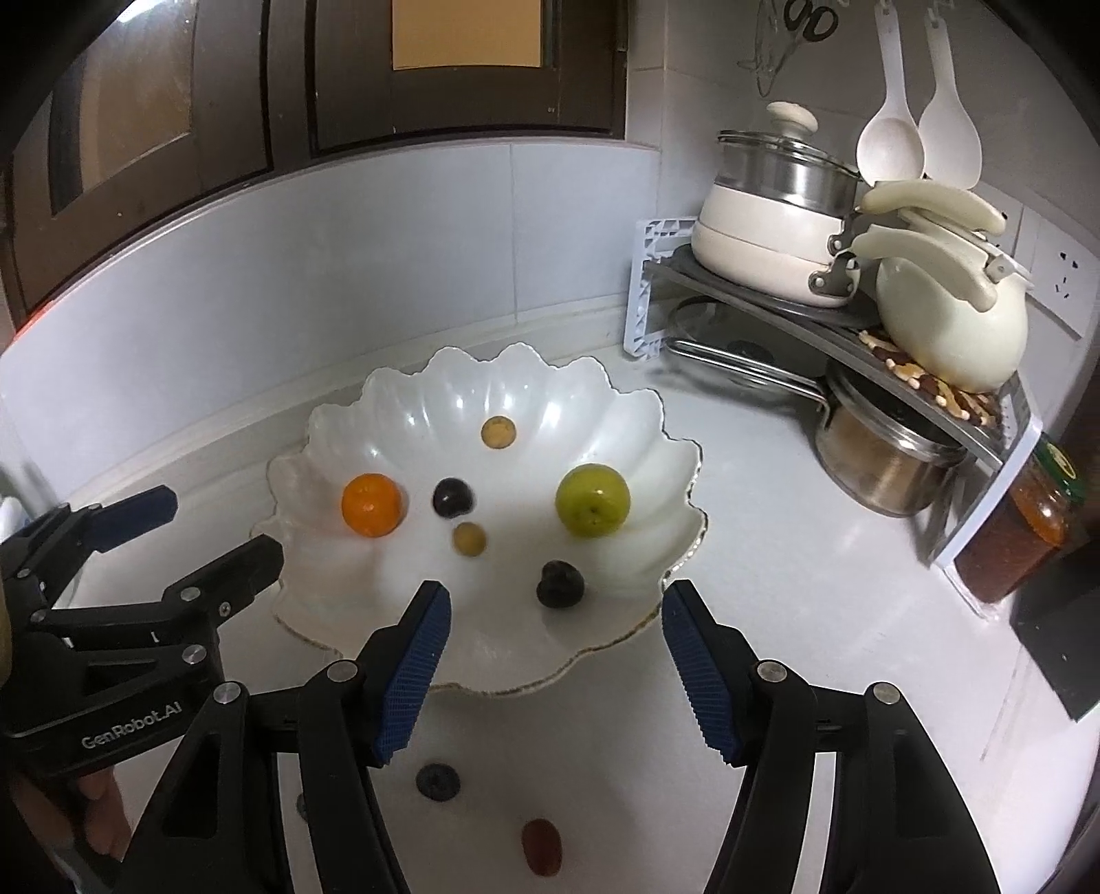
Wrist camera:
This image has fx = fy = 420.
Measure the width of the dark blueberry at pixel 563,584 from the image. 0.026 meters
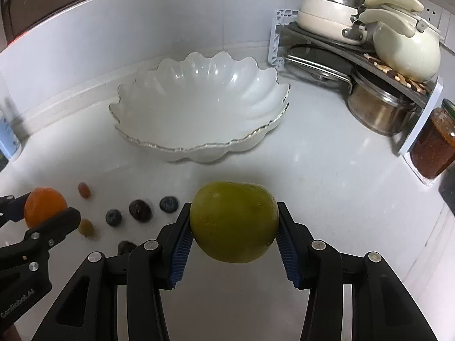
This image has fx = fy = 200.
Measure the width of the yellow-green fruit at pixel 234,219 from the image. 0.044 meters
